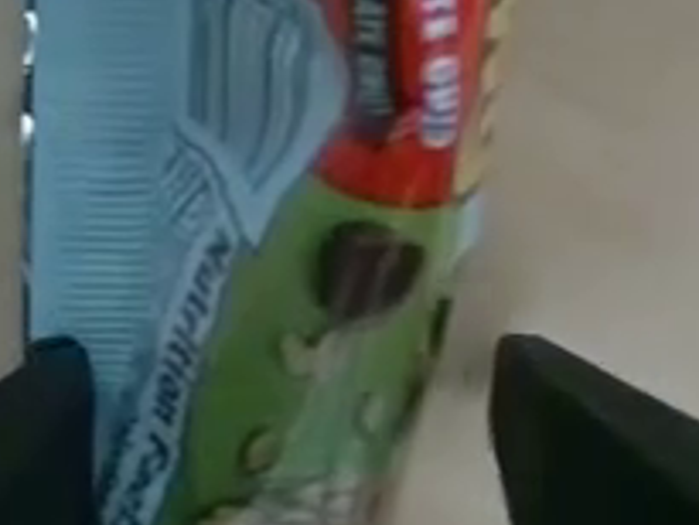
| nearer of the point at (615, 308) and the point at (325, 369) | point at (325, 369) |
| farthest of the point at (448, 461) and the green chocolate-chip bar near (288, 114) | point at (448, 461) |
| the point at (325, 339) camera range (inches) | 3.2 |
